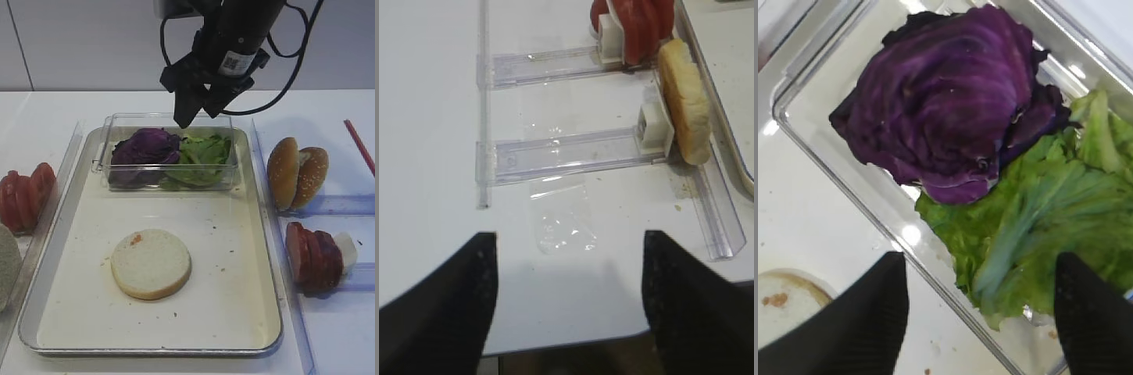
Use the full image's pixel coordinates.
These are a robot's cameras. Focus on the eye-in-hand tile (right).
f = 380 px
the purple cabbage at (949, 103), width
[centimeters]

10.7 cm.

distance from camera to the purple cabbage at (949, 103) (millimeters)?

194 mm.

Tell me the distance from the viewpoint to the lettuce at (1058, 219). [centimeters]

19.4 cm.

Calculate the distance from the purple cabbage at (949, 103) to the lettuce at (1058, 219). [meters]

0.081 m.

